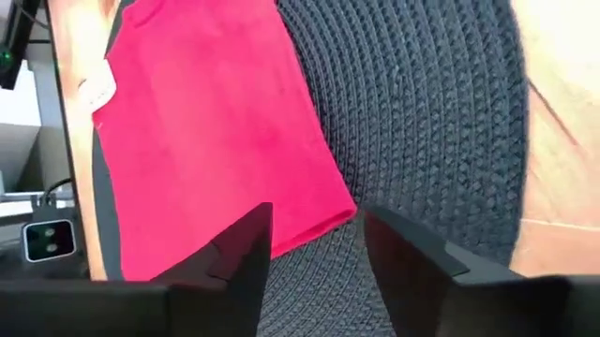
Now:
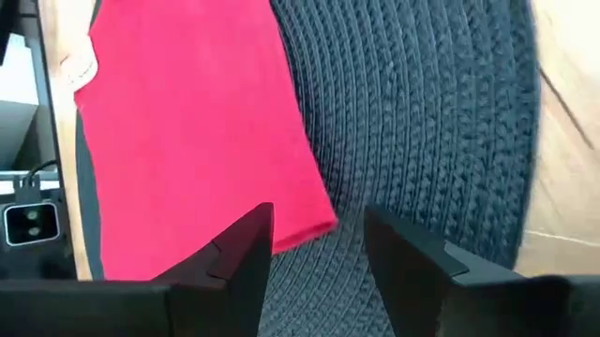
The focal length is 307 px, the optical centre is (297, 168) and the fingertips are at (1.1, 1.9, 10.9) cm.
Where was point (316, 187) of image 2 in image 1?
[335, 180]
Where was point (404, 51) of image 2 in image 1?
[408, 56]
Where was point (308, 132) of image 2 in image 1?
[325, 132]
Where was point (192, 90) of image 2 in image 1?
[211, 103]
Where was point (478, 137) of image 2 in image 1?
[478, 125]
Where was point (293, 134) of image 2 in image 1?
[311, 135]
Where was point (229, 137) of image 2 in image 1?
[248, 142]
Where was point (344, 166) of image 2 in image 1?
[359, 160]
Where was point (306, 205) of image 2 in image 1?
[326, 197]
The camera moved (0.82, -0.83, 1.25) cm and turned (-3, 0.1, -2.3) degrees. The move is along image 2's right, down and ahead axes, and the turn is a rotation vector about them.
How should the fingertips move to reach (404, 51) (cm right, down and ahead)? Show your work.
Match in image 1: (408, 56)
Lens distortion: small
With the camera's turn undone = (408, 56) rotated by (3, -0.1, 2.3) degrees = (414, 42)
Disparity in x = 414 - 404 = 10 px
Pixels from centre = 414 - 297 = 117 px
Depth = (focal length · move right - pixels from centre · move ahead) / disparity = (307 · 0.82 - 117 · 1.25) / 10 = (251.74 - 146.25) / 10 = 105.49 / 10 = 10.5 cm
Right of the camera = (x - centre x) · depth / focal length = (404 - 297) · 10.5 / 307 = 3.7 cm
Down from the camera = (y - centre y) · depth / focal length = (51 - 168) · 10.5 / 307 = -4.0 cm
From the fingertips = (right, down, depth) - fingertips = (3.7, -4.0, 10.5) - (1.1, 1.9, 10.9) = (2.6, -5.9, -0.4) cm
Would closing now pinch that exact spot? no
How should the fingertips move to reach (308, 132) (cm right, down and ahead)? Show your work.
Match in image 1: (325, 132)
Lens distortion: small
With the camera's turn undone = (325, 132) rotated by (3, -0.1, 2.3) degrees = (326, 117)
Disparity in x = 326 - 308 = 18 px
Pixels from centre = 326 - 297 = 29 px
Depth = (focal length · move right - pixels from centre · move ahead) / disparity = (307 · 0.82 - 29 · 1.25) / 18 = (251.74 - 36.25) / 18 = 215.49 / 18 = 12.0 cm
Right of the camera = (x - centre x) · depth / focal length = (308 - 297) · 12.0 / 307 = 0.4 cm
Down from the camera = (y - centre y) · depth / focal length = (132 - 168) · 12.0 / 307 = -1.4 cm
From the fingertips = (right, down, depth) - fingertips = (0.4, -1.4, 12.0) - (1.1, 1.9, 10.9) = (-0.7, -3.3, 1.1) cm
Would closing now pinch that exact spot? no
